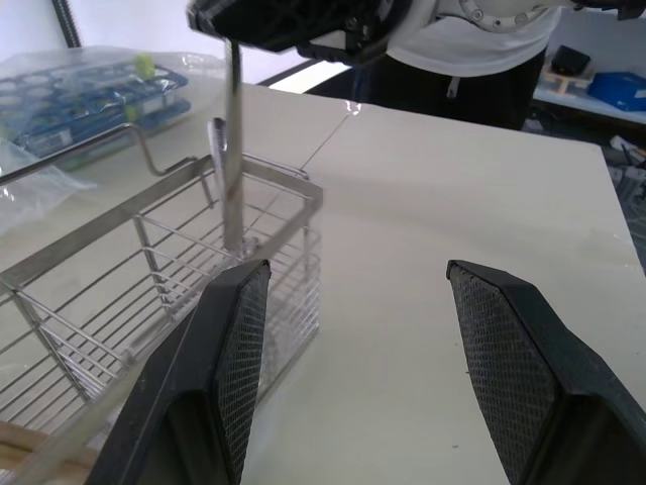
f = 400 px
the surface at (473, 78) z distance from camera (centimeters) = 79
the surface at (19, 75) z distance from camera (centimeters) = 54
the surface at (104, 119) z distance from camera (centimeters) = 51
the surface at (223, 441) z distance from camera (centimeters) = 6
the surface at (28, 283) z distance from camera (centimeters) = 19
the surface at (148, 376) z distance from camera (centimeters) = 6
